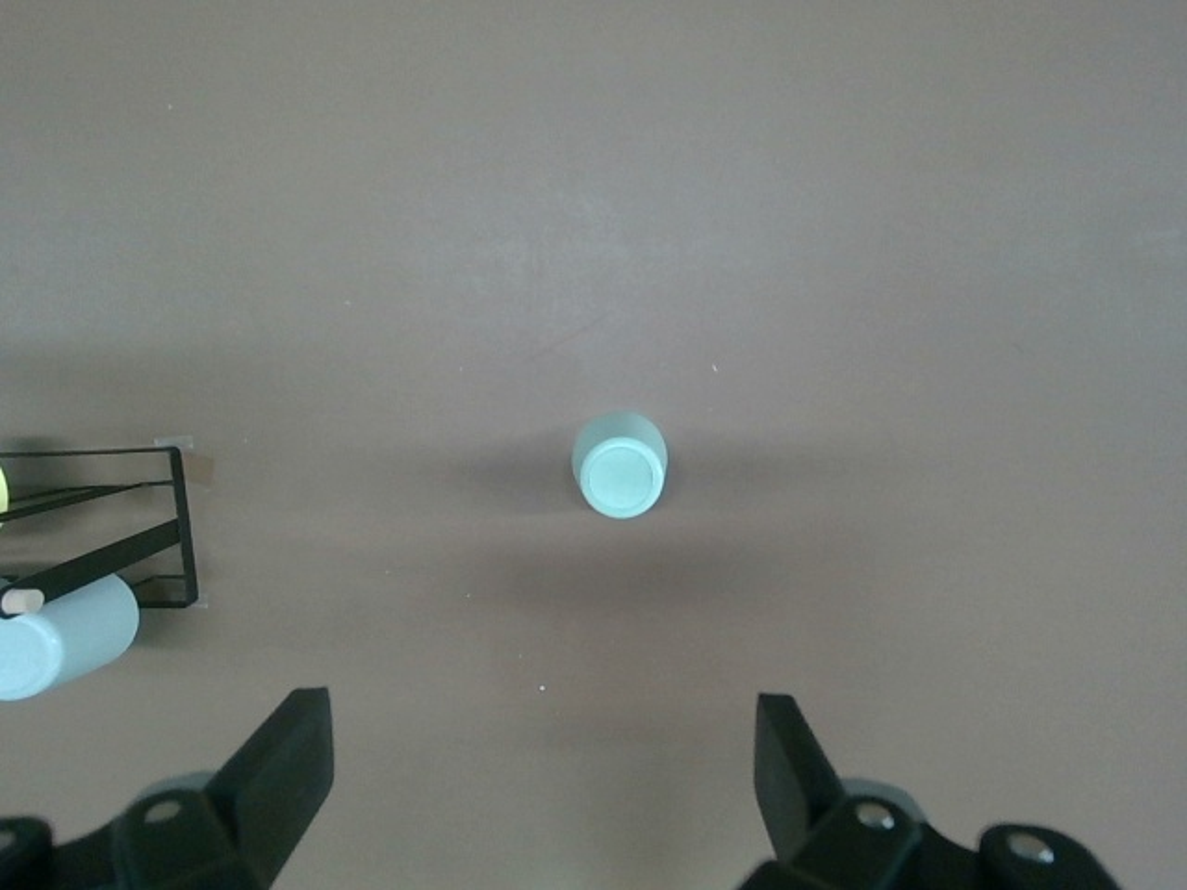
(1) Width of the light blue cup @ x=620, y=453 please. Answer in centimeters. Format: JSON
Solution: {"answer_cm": 6.4}
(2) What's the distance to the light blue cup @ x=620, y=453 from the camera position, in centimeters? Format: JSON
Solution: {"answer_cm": 48.3}
